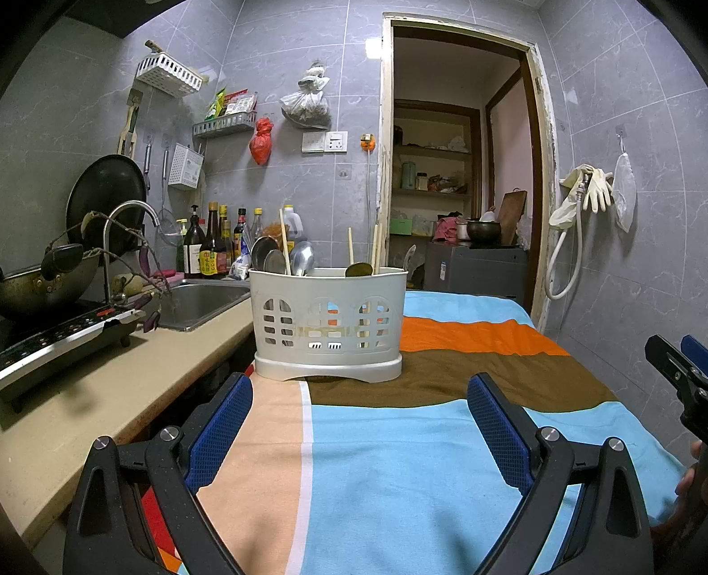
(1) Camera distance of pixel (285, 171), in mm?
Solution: Somewhere near 979 mm.
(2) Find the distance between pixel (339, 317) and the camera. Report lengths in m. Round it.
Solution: About 0.30 m.
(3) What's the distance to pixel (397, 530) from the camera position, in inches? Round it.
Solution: Approximately 4 in.
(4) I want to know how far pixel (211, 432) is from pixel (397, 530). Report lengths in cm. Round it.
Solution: Close to 13 cm.
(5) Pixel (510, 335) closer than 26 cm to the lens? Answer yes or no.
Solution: No.
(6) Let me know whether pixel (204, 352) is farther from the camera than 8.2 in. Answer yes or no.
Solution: Yes.
